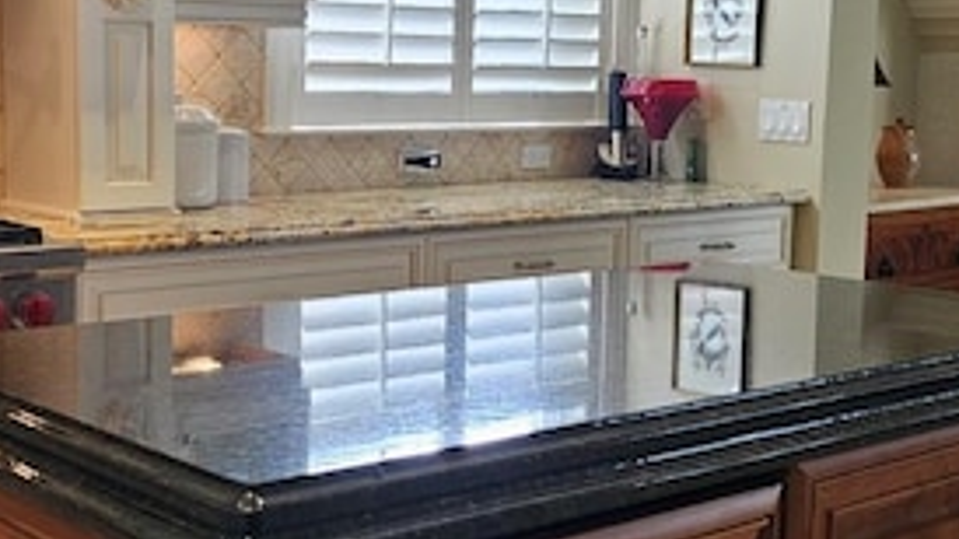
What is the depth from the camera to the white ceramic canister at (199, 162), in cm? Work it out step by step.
Opposite edges: (196, 103), (196, 208)
True size parallel to the image plane ≈ 24.9 cm
Apparent size = 208 − 103 = 105 px
Focal length ≈ 1610 px
Distance = focal length × true size / apparent size = 1610 × 24.9 / 105 = 381.8 cm
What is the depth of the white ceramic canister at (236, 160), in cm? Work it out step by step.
Opposite edges: (235, 126), (235, 203)
True size parallel to the image plane ≈ 19.2 cm
Apparent size = 203 − 126 = 77 px
Distance = focal length × true size / apparent size = 1610 × 19.2 / 77 = 401.5 cm
